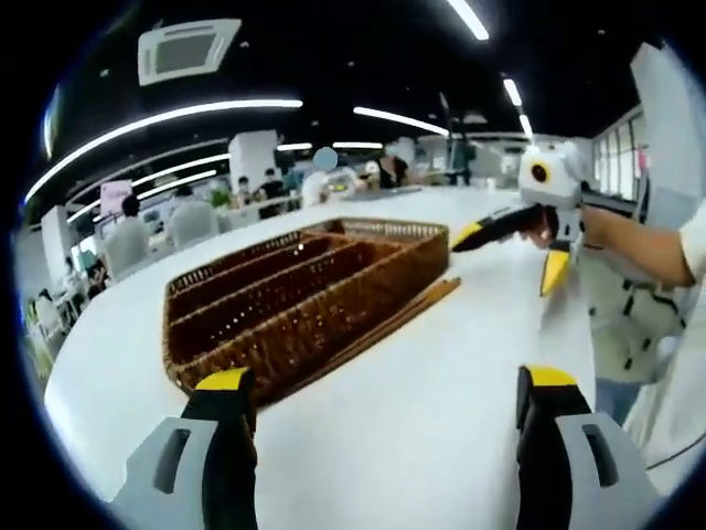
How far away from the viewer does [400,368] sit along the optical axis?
0.160 m

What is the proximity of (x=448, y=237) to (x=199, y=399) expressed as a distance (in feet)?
1.021

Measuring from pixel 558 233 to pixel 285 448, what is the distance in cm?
30.2

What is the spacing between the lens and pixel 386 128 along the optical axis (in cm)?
407.7

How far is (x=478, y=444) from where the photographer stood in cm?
9.4

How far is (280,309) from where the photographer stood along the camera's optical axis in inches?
8.97

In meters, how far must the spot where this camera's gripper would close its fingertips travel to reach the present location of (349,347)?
0.061

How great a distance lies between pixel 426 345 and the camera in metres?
0.179

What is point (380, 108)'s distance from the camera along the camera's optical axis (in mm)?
3624

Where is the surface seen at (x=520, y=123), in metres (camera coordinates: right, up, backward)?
(2.962, 2.997, -3.299)

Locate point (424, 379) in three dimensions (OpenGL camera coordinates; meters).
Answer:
(0.035, -0.074, -0.147)

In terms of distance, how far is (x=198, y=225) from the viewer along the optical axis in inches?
62.63

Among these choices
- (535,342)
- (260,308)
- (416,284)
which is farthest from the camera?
(416,284)

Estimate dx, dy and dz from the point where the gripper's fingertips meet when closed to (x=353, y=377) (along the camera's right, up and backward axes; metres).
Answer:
(-0.011, -0.025, -0.031)

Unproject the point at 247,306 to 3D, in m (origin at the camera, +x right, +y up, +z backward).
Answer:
(-0.119, -0.033, -0.198)

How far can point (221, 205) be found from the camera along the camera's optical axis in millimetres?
2252

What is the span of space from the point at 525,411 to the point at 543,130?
5.427 m

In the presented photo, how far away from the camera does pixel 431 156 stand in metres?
4.358

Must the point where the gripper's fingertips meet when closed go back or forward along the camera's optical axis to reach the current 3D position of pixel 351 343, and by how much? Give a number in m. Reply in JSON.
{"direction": "forward", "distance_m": 0.060}

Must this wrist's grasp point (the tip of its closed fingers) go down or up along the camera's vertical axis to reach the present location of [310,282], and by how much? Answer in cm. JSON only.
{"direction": "up", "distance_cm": 3.9}

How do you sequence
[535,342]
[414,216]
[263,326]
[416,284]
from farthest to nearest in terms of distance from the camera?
[414,216] > [416,284] > [535,342] > [263,326]

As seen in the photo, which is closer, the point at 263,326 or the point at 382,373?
the point at 263,326

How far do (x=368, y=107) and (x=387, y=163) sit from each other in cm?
255.3

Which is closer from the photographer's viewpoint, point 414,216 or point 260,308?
point 260,308

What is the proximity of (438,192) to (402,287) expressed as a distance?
118.5cm

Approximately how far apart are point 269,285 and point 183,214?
2042mm

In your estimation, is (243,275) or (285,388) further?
(243,275)
